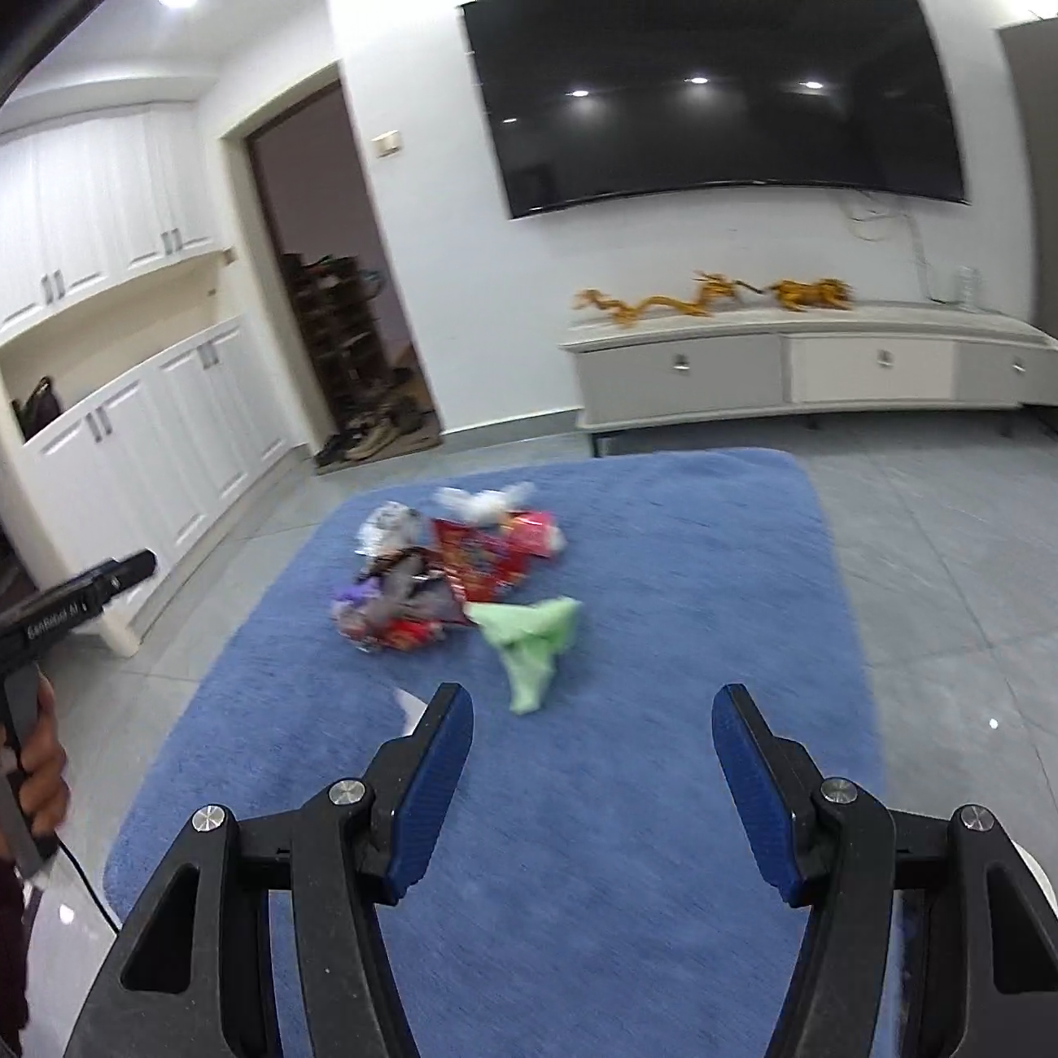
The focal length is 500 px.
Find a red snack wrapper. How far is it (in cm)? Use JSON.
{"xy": [480, 563], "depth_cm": 38.3}
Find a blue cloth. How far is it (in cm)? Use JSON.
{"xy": [593, 909], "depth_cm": 20.2}
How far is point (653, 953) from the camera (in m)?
0.179
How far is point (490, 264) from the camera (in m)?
1.425
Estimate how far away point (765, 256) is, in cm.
132.1
